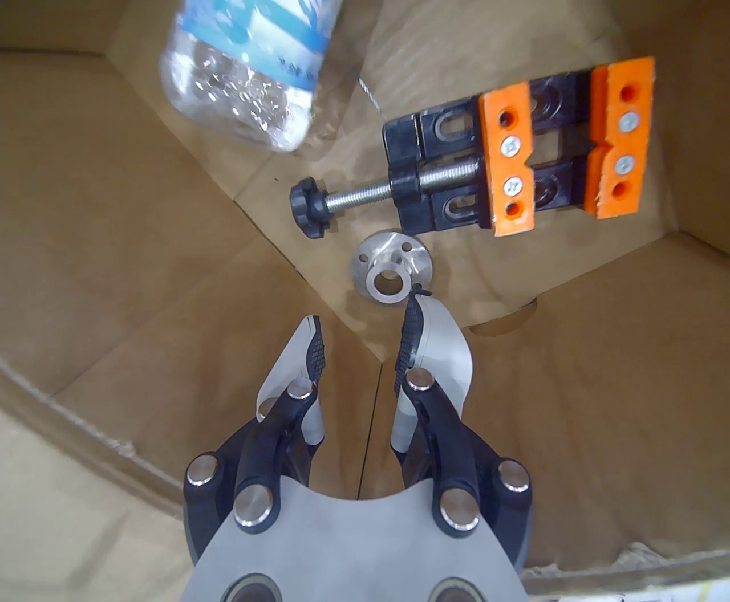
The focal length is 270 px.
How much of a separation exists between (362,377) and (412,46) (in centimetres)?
20.7

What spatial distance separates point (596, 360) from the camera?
0.134 metres

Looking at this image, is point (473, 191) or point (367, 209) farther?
point (367, 209)

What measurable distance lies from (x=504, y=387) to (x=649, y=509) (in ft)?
0.261

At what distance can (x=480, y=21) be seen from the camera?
0.374ft

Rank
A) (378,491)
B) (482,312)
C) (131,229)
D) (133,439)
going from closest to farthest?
(133,439)
(131,229)
(378,491)
(482,312)

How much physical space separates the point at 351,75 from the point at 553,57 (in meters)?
0.099

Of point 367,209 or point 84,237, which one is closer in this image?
point 84,237

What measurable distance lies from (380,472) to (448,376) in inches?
4.30

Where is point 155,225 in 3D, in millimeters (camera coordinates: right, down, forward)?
(-105, -44, 140)

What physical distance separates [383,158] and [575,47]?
0.105 metres

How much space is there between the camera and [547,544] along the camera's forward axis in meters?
0.098

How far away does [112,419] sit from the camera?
0.094 meters

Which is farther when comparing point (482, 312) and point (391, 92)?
point (482, 312)

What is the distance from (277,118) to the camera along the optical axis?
0.372ft

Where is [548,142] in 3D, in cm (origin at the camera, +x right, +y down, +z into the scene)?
(10.2, -8.9, 13.7)

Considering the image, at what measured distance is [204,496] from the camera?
0.213 feet

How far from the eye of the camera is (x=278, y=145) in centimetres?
12.5

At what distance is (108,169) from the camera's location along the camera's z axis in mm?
131

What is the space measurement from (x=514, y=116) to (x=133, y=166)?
18.9 cm

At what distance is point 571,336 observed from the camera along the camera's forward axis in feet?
0.503

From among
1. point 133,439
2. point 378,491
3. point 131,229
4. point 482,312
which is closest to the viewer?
point 133,439

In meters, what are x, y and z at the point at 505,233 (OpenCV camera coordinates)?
(0.069, -0.035, 0.126)
